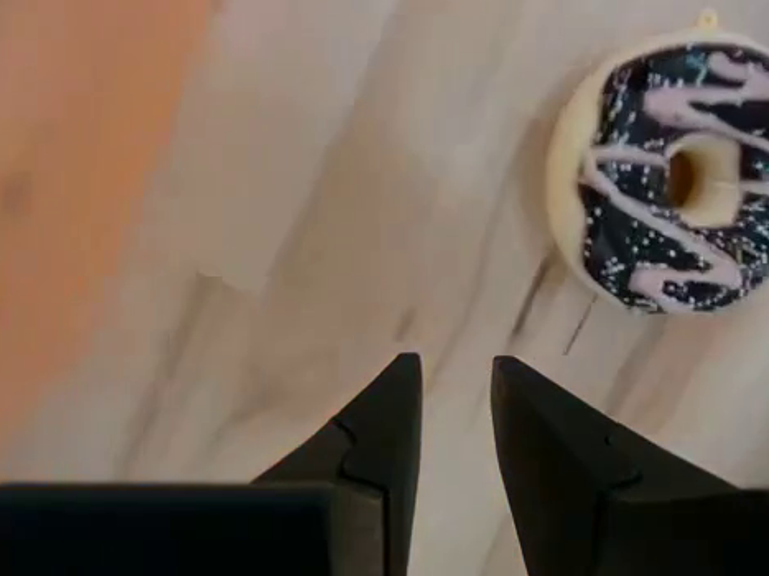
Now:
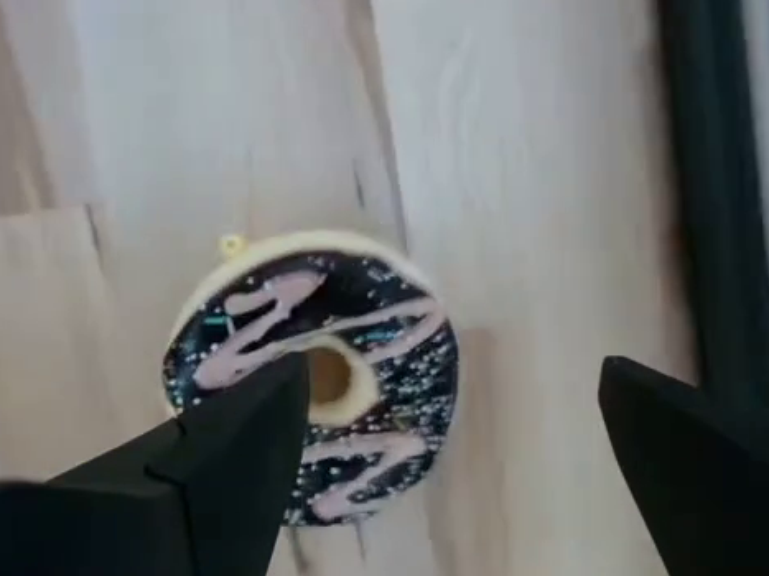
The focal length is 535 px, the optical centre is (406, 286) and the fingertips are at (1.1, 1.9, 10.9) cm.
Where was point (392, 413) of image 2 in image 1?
[739, 241]
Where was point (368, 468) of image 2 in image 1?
[694, 269]
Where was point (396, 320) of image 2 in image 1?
out of view
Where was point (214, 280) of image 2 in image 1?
[696, 36]
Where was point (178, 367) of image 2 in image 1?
[631, 80]
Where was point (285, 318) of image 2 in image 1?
[736, 104]
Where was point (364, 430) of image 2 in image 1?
[711, 239]
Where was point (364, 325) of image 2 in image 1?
out of view
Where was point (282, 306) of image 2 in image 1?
[743, 92]
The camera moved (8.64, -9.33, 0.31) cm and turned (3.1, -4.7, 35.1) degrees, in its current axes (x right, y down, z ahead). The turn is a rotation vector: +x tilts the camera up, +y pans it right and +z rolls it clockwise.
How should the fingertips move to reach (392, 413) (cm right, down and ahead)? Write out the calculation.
Match in image 1: (739, 241)
Lens distortion: small
Without the rotation = (739, 241) rotated by (-3.1, 4.7, -35.1) degrees = (712, 63)
Disparity in y = 63 - 413 = -350 px
Pixels from centre = 63 - 286 = -223 px
Depth = (focal length * move down - pixels from centre * move ahead) / disparity = (535 * (-9.33) - (-223) * 0.31) / (-350) = (-4991.55 - (-69.13)) / (-350) = -4922.42 / (-350) = 14.1 cm
Right of the camera = (x - centre x) * depth / focal length = (392 - 406) * 14.1 / 535 = -0.4 cm
Down from the camera = (y - centre y) * depth / focal length = (413 - 286) * 14.1 / 535 = 3.3 cm
From the fingertips = (right, down, depth) - fingertips = (-0.4, 3.3, 14.1) - (1.1, 1.9, 10.9) = (-1.5, 1.4, 3.2) cm
Between the fingers? no
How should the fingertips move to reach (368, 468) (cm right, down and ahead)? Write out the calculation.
Match in image 1: (694, 269)
Lens distortion: small
Without the rotation = (694, 269) rotated by (-3.1, 4.7, -35.1) degrees = (691, 114)
Disparity in y = 114 - 468 = -354 px
Pixels from centre = 114 - 286 = -172 px
Depth = (focal length * move down - pixels from centre * move ahead) / disparity = (535 * (-9.33) - (-172) * 0.31) / (-354) = (-4991.55 - (-53.32)) / (-354) = -4938.23 / (-354) = 13.9 cm
Right of the camera = (x - centre x) * depth / focal length = (368 - 406) * 13.9 / 535 = -1.0 cm
Down from the camera = (y - centre y) * depth / focal length = (468 - 286) * 13.9 / 535 = 4.7 cm
From the fingertips = (right, down, depth) - fingertips = (-1.0, 4.7, 13.9) - (1.1, 1.9, 10.9) = (-2.1, 2.8, 3.0) cm
Between the fingers? no
